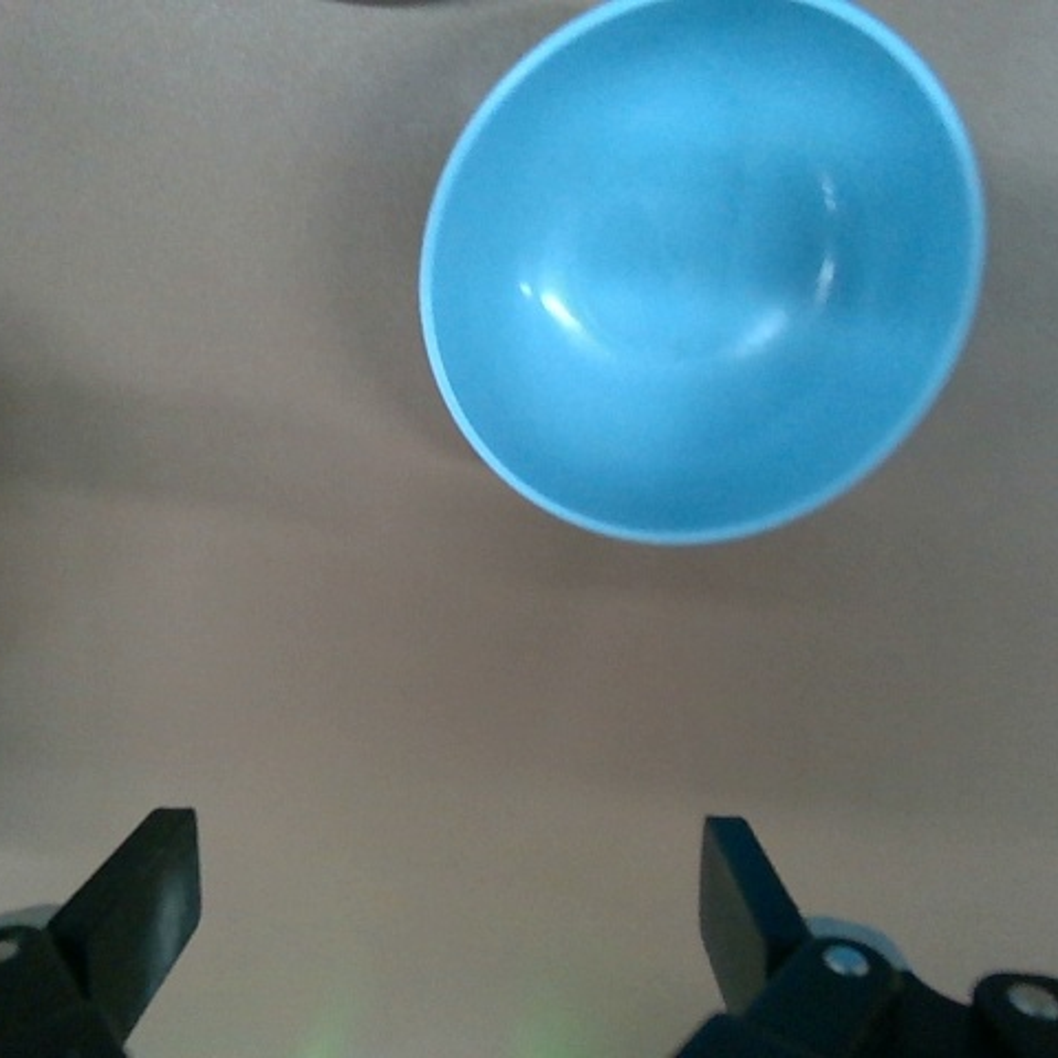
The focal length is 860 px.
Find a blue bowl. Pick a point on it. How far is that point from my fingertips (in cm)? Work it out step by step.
Where the fingertips would meet: pixel (451, 861), depth ≈ 16.4 cm
Blue bowl: pixel (702, 263), depth ≈ 25.4 cm
Ahead = object depth − fingertip depth = 25.4 − 16.4 = 9.0 cm
Right of the fingertips ≈ 6.9 cm
Down from the fingertips ≈ -14.4 cm
Total distance = √(ahead² + right² + down²) = √(9.0² + 6.9² + (-14.4)²) = 18.3 cm
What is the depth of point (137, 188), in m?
0.26
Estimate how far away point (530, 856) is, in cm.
37.8
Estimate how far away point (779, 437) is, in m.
0.25
